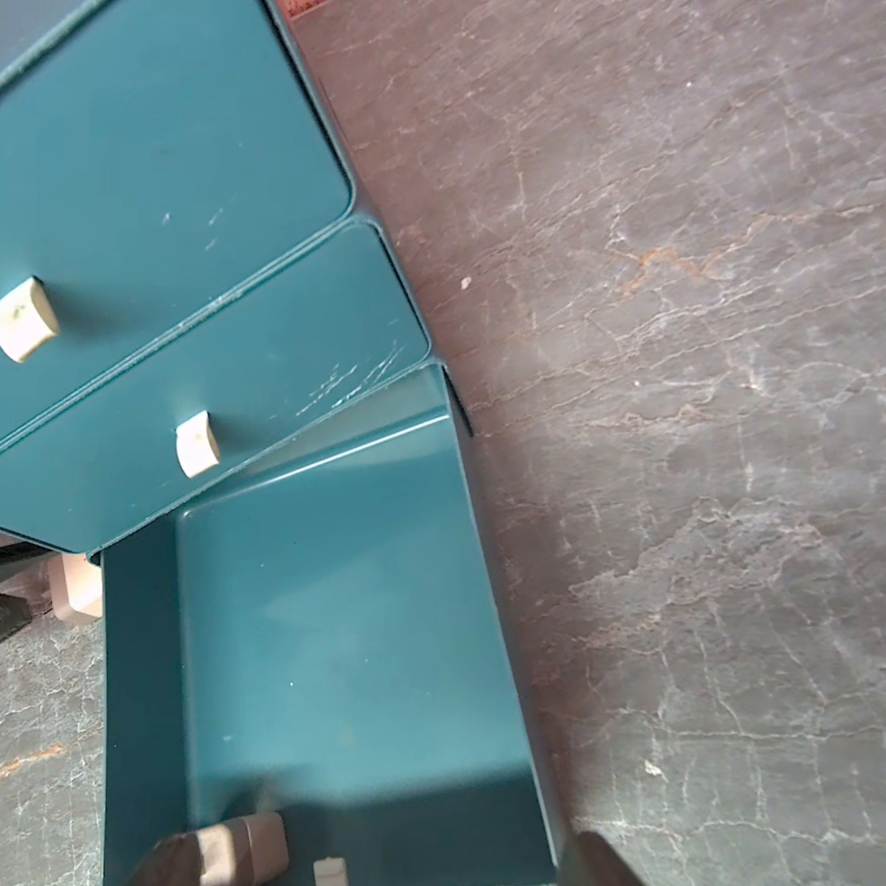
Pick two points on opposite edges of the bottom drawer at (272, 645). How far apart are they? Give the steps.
True size ~ 19.0 cm
Opposite edges: (108, 661), (500, 624)
Size in pixels = sqrt((500 - 108)**2 + (661 - 624)**2) = 394 px
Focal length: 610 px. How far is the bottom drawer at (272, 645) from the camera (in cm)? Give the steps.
Distance = focal length * true size / size in pixels = 610 * 19.0 / 394 = 29.4 cm
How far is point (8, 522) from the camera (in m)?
0.25
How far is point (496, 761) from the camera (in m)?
0.26
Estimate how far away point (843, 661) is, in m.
0.23
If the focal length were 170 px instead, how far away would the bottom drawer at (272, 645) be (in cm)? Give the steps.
Distance = focal length * true size / size in pixels = 170 * 19.0 / 394 = 8.2 cm
